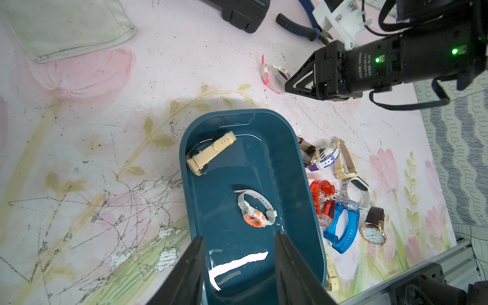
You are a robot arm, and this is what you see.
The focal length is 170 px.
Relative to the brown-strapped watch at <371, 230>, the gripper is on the left.
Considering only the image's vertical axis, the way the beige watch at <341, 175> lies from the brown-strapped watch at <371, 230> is up.
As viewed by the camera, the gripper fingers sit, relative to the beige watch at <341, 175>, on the left.
